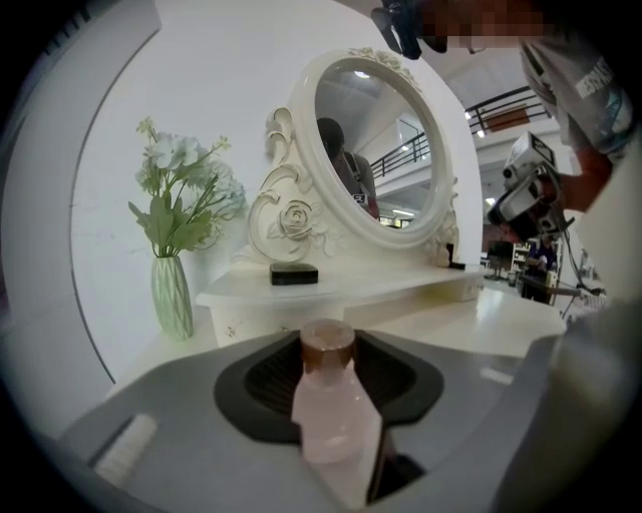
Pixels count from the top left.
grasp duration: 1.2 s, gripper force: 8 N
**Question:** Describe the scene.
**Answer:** A gripper holds a pinkish bottle with a copper-coloured cap in front of a white vanity with an ornate oval mirror. A green vase of pale flowers stands on the left, and a small black box sits on the vanity's ledge. On the right, a person holds a handheld device, with a larger indoor space behind.

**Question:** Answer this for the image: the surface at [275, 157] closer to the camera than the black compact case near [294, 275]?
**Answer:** No

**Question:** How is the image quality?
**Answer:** It's a fisheye view with dark corners, fairly bright but a bit soft, and part of the top right is pixelated.

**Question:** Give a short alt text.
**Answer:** Gripper holding a pinkish bottle before a white vanity mirror, beside a vase of flowers.

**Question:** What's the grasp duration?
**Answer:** 1.2 s

